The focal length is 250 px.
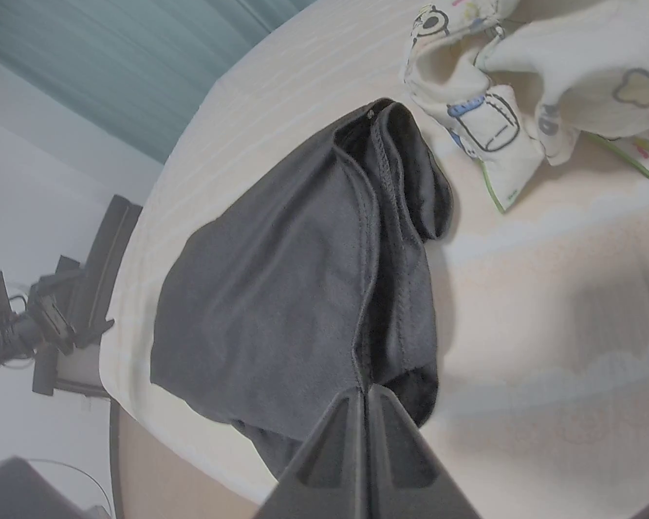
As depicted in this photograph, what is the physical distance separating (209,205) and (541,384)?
1.367ft

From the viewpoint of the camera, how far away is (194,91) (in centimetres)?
153.4

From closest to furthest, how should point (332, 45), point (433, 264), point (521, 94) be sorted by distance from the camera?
point (521, 94) → point (433, 264) → point (332, 45)

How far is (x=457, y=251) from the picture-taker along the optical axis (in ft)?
0.404

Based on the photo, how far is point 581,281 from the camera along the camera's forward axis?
7.8 cm

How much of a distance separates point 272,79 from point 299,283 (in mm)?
498

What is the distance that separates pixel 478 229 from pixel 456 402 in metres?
0.089

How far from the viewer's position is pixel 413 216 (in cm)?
12.4

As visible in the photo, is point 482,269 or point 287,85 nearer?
point 482,269

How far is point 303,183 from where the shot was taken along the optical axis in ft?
0.578

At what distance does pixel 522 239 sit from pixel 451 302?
1.93 inches

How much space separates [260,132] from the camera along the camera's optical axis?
14.10 inches

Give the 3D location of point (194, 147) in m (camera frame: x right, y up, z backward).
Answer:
(-0.358, 0.299, -0.624)

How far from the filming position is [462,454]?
0.085 metres

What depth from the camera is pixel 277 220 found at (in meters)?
0.183

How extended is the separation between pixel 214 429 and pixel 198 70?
2.007 metres

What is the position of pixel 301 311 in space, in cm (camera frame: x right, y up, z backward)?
(-1.4, -3.0, -14.7)

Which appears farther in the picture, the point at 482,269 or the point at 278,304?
the point at 278,304

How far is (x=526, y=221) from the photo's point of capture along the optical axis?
10.4 cm

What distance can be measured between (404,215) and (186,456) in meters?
0.308

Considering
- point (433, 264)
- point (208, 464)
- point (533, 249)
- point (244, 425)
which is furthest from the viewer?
point (208, 464)

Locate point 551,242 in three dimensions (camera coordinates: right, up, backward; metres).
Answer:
(0.109, 0.008, -0.093)

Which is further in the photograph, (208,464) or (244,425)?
(208,464)
